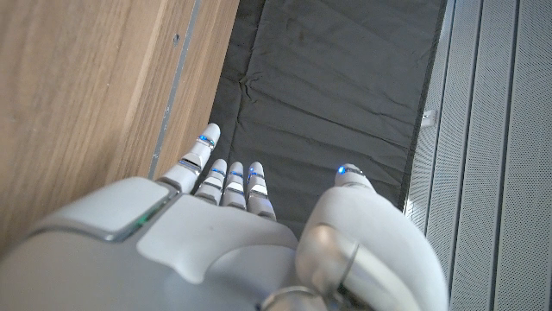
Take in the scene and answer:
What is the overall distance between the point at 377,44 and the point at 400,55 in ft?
0.395

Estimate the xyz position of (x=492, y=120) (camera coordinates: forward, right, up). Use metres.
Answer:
(1.175, 1.349, 0.224)

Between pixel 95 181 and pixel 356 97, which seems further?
pixel 356 97

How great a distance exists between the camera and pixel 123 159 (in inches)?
7.84

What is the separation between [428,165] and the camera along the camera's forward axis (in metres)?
1.514

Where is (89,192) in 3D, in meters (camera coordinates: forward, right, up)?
(0.163, -0.156, -0.025)

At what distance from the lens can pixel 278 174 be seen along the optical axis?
0.678 m

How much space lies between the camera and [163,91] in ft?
0.812

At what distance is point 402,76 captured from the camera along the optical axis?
83.0 centimetres

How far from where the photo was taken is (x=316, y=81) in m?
0.739

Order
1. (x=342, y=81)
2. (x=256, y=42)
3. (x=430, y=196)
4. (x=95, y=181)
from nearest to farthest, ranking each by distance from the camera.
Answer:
(x=95, y=181) < (x=256, y=42) < (x=342, y=81) < (x=430, y=196)

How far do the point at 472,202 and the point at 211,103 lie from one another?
1588 millimetres

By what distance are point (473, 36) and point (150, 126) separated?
2.164 metres

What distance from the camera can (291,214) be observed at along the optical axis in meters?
0.693

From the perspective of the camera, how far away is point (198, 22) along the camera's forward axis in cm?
30.7

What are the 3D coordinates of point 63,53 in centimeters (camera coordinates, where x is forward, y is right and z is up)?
(11.7, -12.7, 6.0)

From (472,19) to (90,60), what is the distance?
2.297 meters

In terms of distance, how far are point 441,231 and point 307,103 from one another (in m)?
1.350

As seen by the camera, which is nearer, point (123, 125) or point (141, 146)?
point (123, 125)

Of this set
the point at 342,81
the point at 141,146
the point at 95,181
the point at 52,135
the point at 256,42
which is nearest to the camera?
the point at 52,135

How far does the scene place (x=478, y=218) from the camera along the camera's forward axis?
1132 millimetres

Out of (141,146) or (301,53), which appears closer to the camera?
(141,146)

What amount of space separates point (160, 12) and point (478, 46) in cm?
205.5
